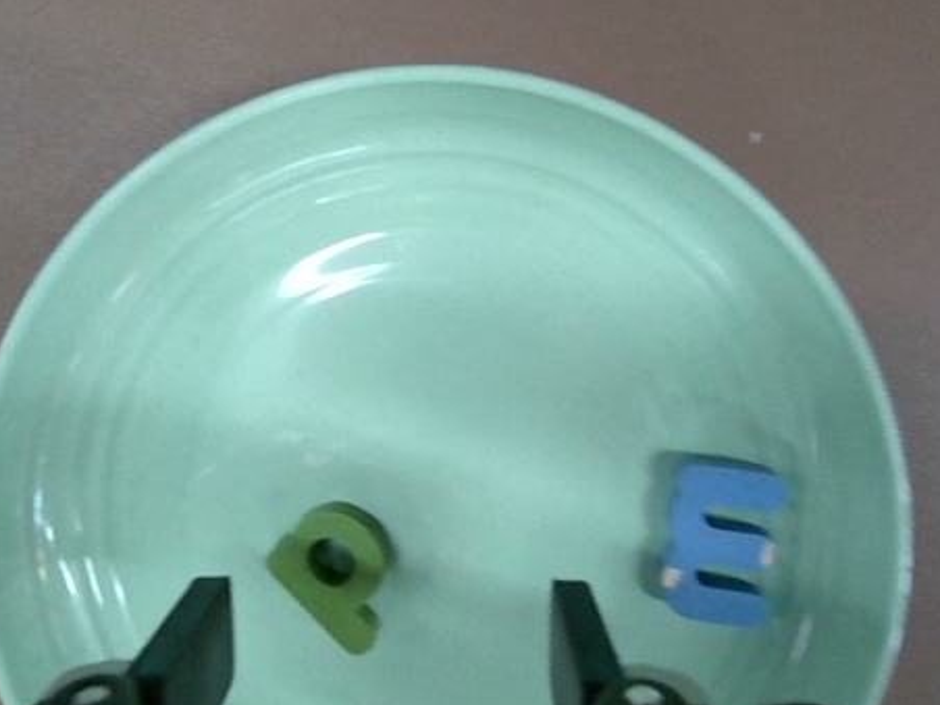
Find a pale green plate. Give the pixel, then the depth in millimetres. (181, 246), 178 mm
